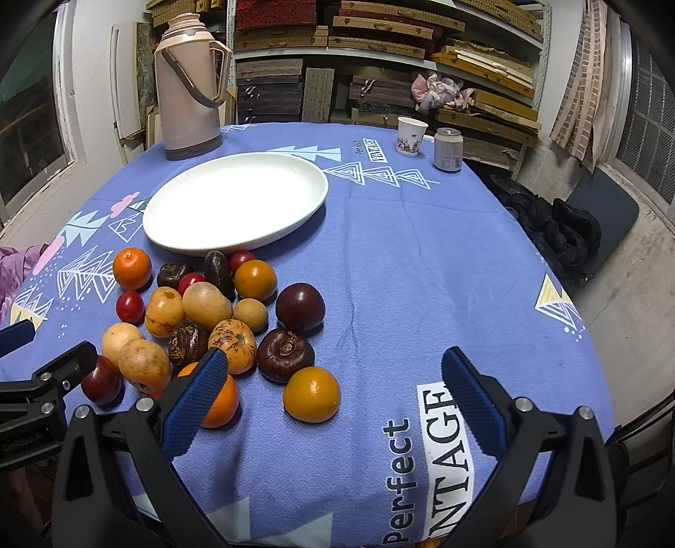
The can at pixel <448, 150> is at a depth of 0.457m.
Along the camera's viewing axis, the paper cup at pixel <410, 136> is 0.509m out.
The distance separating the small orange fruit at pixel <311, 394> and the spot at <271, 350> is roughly 0.049m.
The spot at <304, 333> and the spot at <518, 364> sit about 0.204m from each other.
